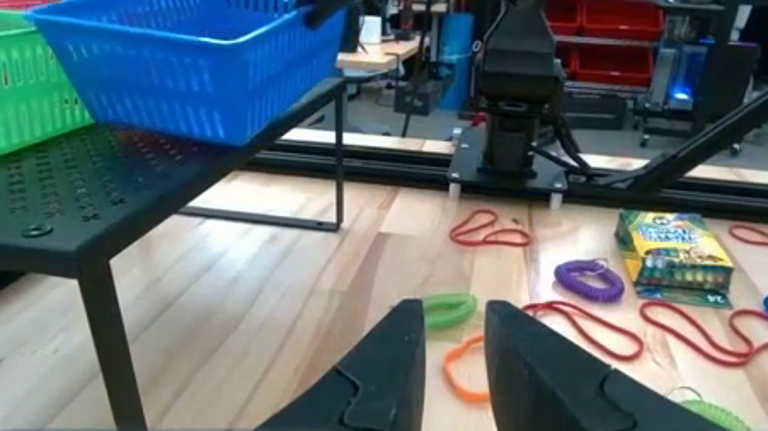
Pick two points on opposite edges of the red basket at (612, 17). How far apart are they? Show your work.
Real size ≈ 54.5 cm
Opposite edges: (581, 16), (662, 22)
Size in pixels = √((662 - 581)² + (22 - 16)²) = 81 px
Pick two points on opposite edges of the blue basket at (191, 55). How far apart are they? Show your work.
Real size ≈ 17.4 cm
Opposite edges: (41, 32), (333, 67)
Size in pixels = √((333 - 41)² + (67 - 32)²) = 294 px
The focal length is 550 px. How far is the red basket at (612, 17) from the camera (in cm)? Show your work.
Distance from the camera = focal length · real size / size in pixels = 550 · 54.5 / 81 = 370.1 cm
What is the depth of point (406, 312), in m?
0.098
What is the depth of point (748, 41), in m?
3.469
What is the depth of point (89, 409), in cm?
30.3
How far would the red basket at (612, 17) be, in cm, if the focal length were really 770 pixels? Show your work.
Distance from the camera = focal length · real size / size in pixels = 770 · 54.5 / 81 = 518.1 cm
